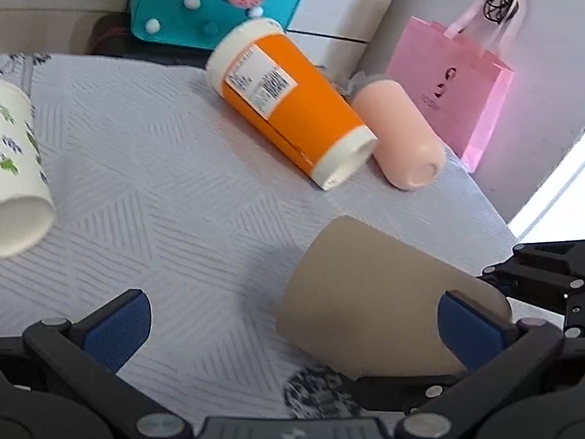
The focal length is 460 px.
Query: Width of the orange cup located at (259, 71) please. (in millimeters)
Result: 66 millimeters, roughly.
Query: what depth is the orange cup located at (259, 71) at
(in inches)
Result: Looks like 13.5 inches.
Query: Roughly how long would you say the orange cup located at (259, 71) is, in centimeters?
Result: About 14.9 centimeters, I think.
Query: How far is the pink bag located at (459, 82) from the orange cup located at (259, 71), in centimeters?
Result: Straight line: 71.3 centimeters.
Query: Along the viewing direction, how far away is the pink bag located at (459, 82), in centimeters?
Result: Close to 92.2 centimeters.
